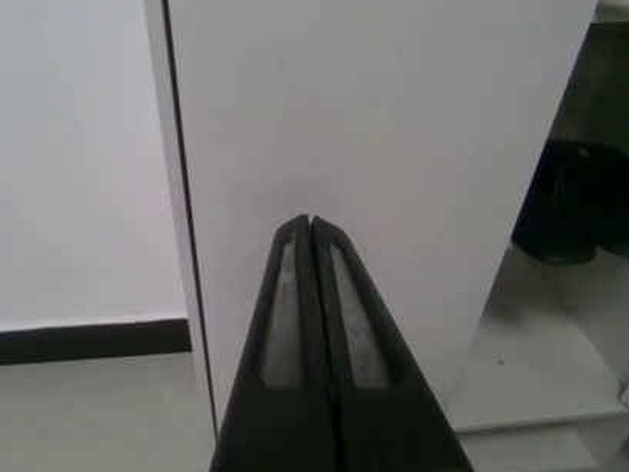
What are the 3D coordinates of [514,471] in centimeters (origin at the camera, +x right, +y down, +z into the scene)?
(24.0, 28.5, 61.9)

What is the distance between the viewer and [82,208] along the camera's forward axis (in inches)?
22.33

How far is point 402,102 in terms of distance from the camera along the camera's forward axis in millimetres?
280

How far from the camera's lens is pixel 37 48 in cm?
46.1

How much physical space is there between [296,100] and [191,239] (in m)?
0.101

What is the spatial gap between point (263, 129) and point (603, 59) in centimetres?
48.3

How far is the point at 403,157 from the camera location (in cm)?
30.3

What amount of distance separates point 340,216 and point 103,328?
0.489 meters

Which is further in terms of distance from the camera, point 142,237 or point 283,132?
point 142,237

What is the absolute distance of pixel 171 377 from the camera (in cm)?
68.6

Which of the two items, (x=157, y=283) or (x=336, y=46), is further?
(x=157, y=283)

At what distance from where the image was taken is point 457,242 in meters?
0.354

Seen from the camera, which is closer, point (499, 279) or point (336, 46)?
point (336, 46)

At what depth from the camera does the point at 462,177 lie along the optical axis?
32.2cm

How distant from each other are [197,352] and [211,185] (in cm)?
14.0

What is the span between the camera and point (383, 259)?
348 millimetres

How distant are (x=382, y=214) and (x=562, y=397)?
380 millimetres

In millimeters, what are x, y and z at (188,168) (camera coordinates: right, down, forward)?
(-69, -37, 270)

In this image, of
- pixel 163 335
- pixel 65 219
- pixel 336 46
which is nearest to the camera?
pixel 336 46

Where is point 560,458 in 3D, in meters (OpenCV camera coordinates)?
(0.300, 0.274, 0.632)

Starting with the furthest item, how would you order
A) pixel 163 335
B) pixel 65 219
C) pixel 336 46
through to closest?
1. pixel 163 335
2. pixel 65 219
3. pixel 336 46

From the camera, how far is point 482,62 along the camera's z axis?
277 mm

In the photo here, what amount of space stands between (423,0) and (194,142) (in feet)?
0.433
